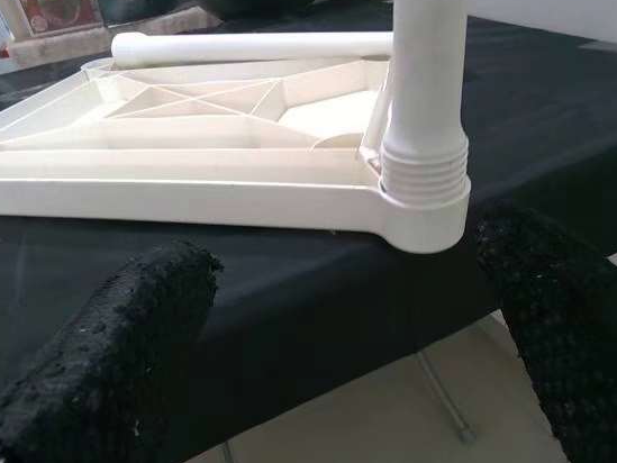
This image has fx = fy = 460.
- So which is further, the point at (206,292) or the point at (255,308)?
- The point at (255,308) is the more distant one.
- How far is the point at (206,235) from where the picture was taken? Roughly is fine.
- 12 inches or so.
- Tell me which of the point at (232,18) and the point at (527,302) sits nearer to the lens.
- It looks like the point at (527,302) is nearer.
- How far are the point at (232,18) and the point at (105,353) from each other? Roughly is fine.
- About 38 inches, straight-line.
